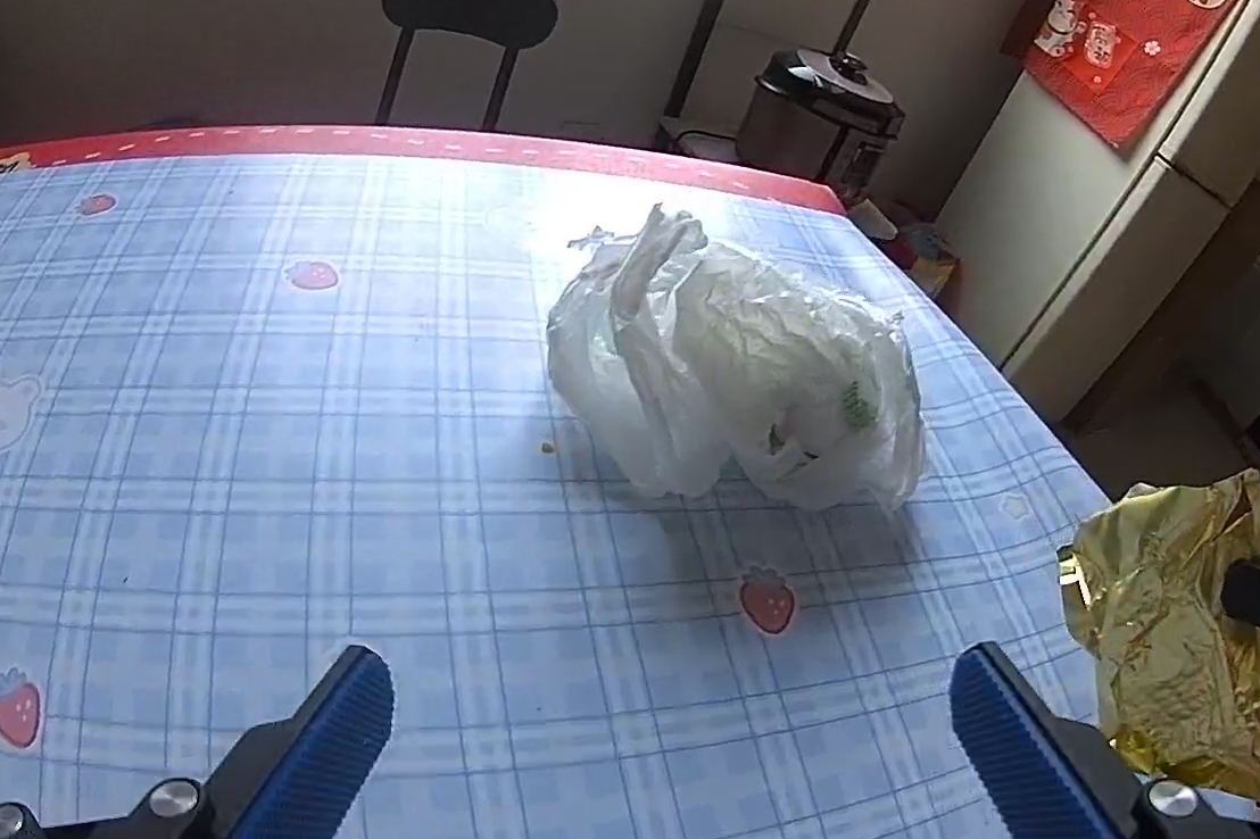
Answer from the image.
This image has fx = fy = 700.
1. Determine the physical width of the white plastic bag seen at (688, 348). Measure in m. Roughly is fine. Tell me briefly.
0.10 m wide.
2. Measure the straight-line distance from the wrapper seen at (1187, 676) to the white plastic bag seen at (688, 348). Measure in m. Roughly is fine. Answer in a sentence.
My estimate is 0.23 m.
